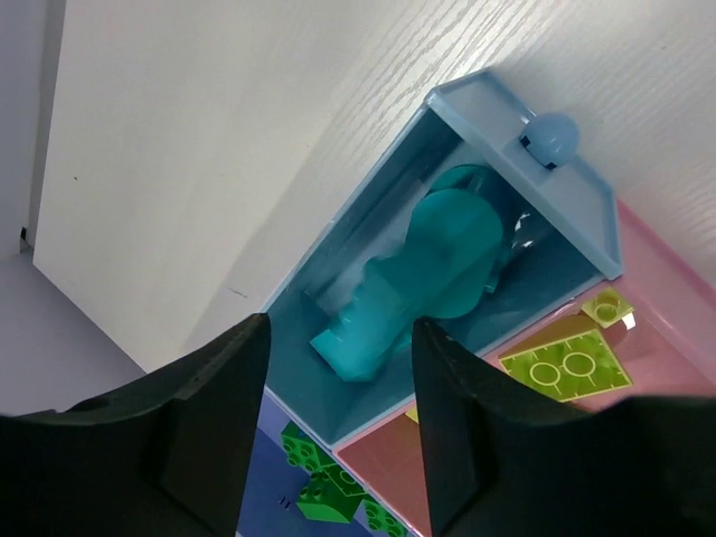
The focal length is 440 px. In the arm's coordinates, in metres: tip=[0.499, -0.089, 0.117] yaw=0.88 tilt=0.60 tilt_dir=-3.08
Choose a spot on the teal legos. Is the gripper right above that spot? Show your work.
Teal legos: at (448, 246)
Spot straight below the gripper: (394, 265)
Offset right in the image ≈ 0.022 m
Offset up in the image ≈ 0.012 m
Image right, in the arm's axes = (cos(yaw), sin(yaw)) = (cos(0.88), sin(0.88)) = (0.637, 0.771)
Image up, in the arm's axes = (-sin(yaw), cos(yaw)) = (-0.771, 0.637)
Move = offset right × image right + offset up × image up = 0.022 × (0.637, 0.771) + 0.012 × (-0.771, 0.637) = (0.005, 0.025) m
New position = tip + move = (0.499, -0.089) + (0.005, 0.025) = (0.504, -0.064) m
Distance to move = √(0.005² + 0.025²) = 0.025 m
Lined up (within 0.02 m)? 0.025 ≥ 0.02, so no
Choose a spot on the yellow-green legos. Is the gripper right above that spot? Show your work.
Yellow-green legos: at (556, 367)
Spot straight below the gripper: (394, 265)
Offset right in the image ≈ 0.074 m
Offset up in the image ≈ -0.044 m
Image right, in the arm's axes = (cos(yaw), sin(yaw)) = (cos(0.88), sin(0.88)) = (0.637, 0.771)
Image up, in the arm's axes = (-sin(yaw), cos(yaw)) = (-0.771, 0.637)
Move = offset right × image right + offset up × image up = 0.074 × (0.637, 0.771) + (-0.044) × (-0.771, 0.637) = (0.081, 0.029) m
New position = tip + move = (0.499, -0.089) + (0.081, 0.029) = (0.580, -0.060) m
Distance to move = √(0.081² + 0.029²) = 0.086 m
Lined up (within 0.02 m)? 0.086 ≥ 0.02, so no
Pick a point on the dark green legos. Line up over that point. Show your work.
Dark green legos: at (322, 476)
Spot straight below the gripper: (394, 265)
Offset right in the image ≈ -0.065 m
Offset up in the image ≈ -0.211 m
Image right, in the arm's axes = (cos(yaw), sin(yaw)) = (cos(0.88), sin(0.88)) = (0.637, 0.771)
Image up, in the arm's axes = (-sin(yaw), cos(yaw)) = (-0.771, 0.637)
Move = offset right × image right + offset up × image up = -0.065 × (0.637, 0.771) + (-0.211) × (-0.771, 0.637) = (0.121, -0.185) m
New position = tip + move = (0.499, -0.089) + (0.121, -0.185) = (0.620, -0.274) m
Distance to move = √(0.121² + (-0.185)²) = 0.221 m
Lined up before moving (within 0.02 m)? 0.221 ≥ 0.02, so no
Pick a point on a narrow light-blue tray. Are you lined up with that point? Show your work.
Narrow light-blue tray: at (576, 207)
Spot straight below the gripper: (394, 265)
Offset right in the image ≈ 0.066 m
Offset up in the image ≈ 0.043 m
Image right, in the arm's axes = (cos(yaw), sin(yaw)) = (cos(0.88), sin(0.88)) = (0.637, 0.771)
Image up, in the arm's axes = (-sin(yaw), cos(yaw)) = (-0.771, 0.637)
Move = offset right × image right + offset up × image up = 0.066 × (0.637, 0.771) + 0.043 × (-0.771, 0.637) = (0.009, 0.078) m
New position = tip + move = (0.499, -0.089) + (0.009, 0.078) = (0.508, -0.011) m
Distance to move = √(0.009² + 0.078²) = 0.079 m
Lined up (within 0.02 m)? 0.079 ≥ 0.02, so no
